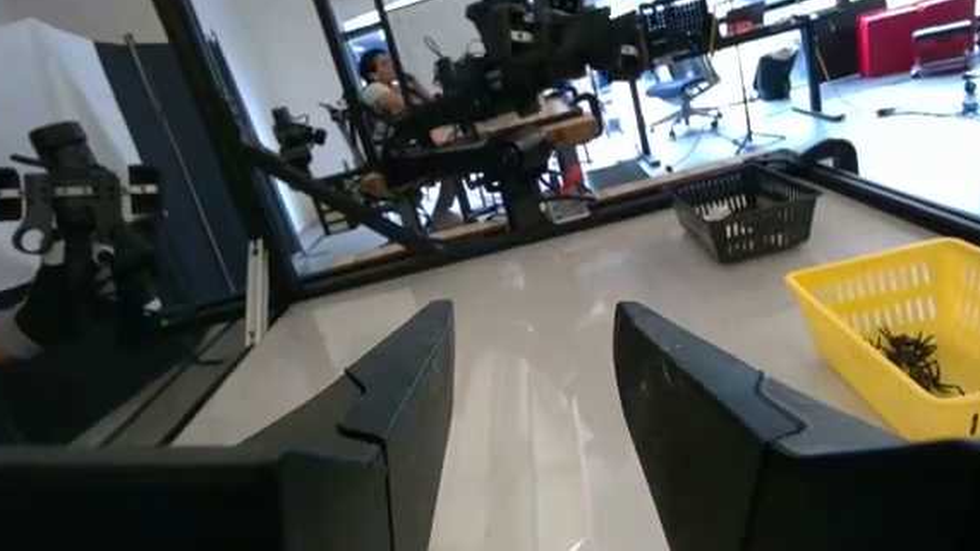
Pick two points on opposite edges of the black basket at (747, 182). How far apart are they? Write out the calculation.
Real size ≈ 13.5 cm
Edges: (684, 227), (819, 193)
Size in the image = sqrt((819 - 684)^2 + (227 - 193)^2) = 139 px
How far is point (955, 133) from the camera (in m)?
2.96
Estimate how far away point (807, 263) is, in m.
0.51
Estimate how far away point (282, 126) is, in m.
2.49
